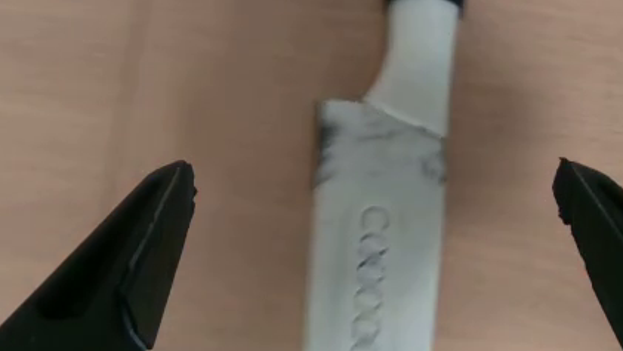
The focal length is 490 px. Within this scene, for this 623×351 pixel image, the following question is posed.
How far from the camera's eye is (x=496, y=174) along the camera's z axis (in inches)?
7.33

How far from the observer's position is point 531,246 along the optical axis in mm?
182

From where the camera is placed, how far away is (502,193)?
0.18 m

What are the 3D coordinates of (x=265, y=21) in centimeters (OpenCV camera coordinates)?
(-1.8, -6.2, 19.9)

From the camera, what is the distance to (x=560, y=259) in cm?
18.1

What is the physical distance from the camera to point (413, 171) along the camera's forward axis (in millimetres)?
177

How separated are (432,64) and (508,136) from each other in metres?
0.04

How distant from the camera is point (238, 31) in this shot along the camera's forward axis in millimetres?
199

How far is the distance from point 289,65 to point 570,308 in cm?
14.6

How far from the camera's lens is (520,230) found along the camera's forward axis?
0.18m

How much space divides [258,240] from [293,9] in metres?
0.10

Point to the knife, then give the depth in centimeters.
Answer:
(379, 261), 17.1 centimeters

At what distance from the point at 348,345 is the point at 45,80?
0.517 feet

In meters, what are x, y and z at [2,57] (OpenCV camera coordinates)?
(-0.124, -0.048, 0.201)

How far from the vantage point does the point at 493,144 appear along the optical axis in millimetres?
188
